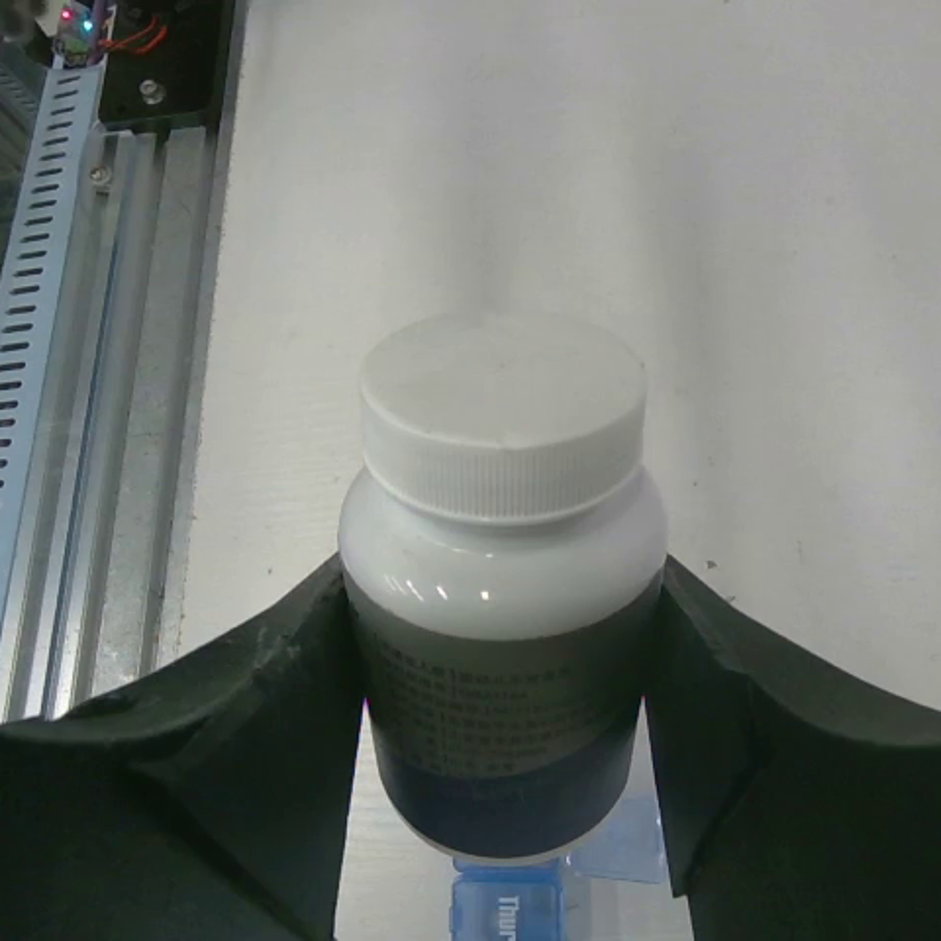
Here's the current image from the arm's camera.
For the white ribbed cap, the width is 0.036 m.
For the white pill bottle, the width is 0.045 m.
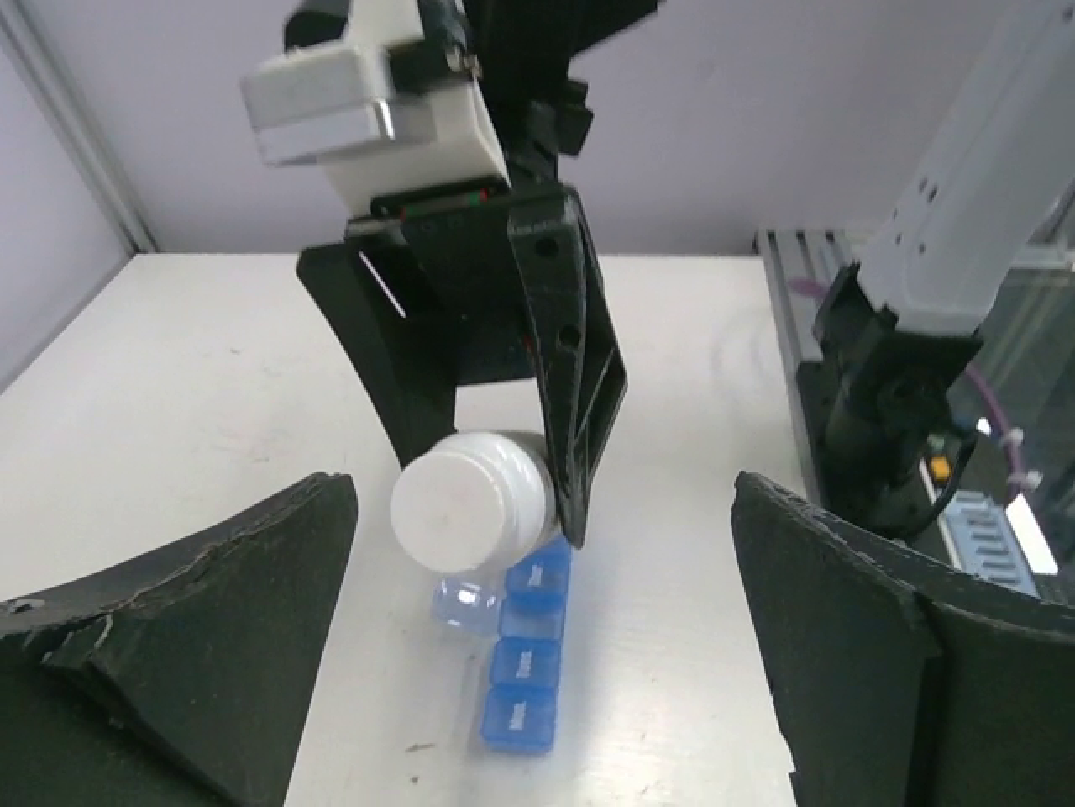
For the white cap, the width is 0.054 m.
